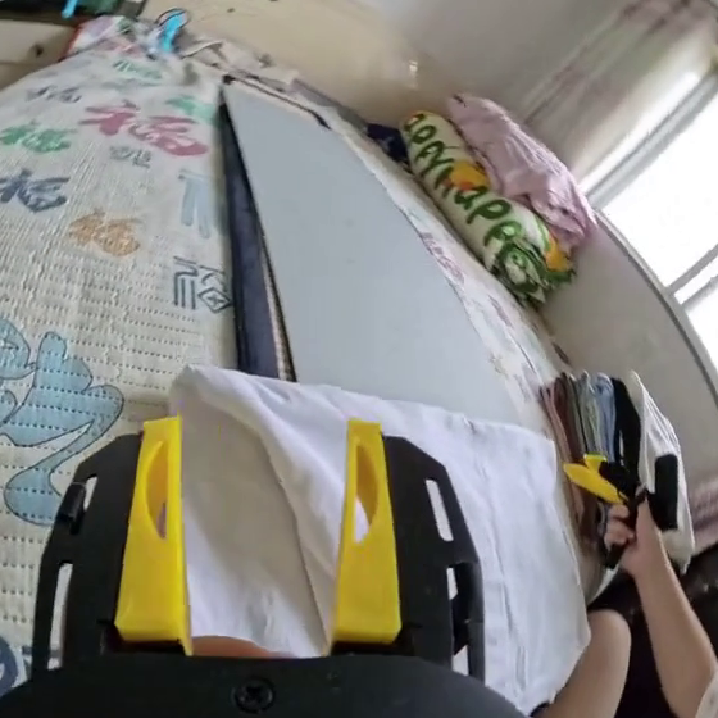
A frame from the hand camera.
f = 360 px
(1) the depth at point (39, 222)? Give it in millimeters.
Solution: 415 mm
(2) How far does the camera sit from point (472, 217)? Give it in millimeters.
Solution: 2550 mm
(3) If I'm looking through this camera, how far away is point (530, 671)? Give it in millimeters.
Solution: 526 mm
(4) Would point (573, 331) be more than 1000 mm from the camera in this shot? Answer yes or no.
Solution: yes
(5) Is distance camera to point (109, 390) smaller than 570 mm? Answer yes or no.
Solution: yes
